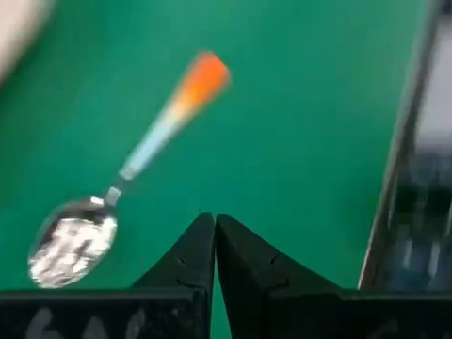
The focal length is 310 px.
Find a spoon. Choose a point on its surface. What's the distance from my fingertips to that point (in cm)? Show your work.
Where the fingertips would meet: at (216, 226), depth: about 11.0 cm
Spoon: at (105, 207), depth: about 17.0 cm
Ahead = object depth - fingertip depth = 17.0 - 11.0 = 6.0 cm
Right of the fingertips: about -5.6 cm
Down from the fingertips: about 0.0 cm
Straight-line distance = sqrt(ahead^2 + right^2 + down^2) = sqrt(6.0^2 + (-5.6)^2 + 0.0^2) = 8.2 cm
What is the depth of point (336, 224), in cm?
24.4
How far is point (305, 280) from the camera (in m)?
0.061
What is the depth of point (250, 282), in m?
0.067
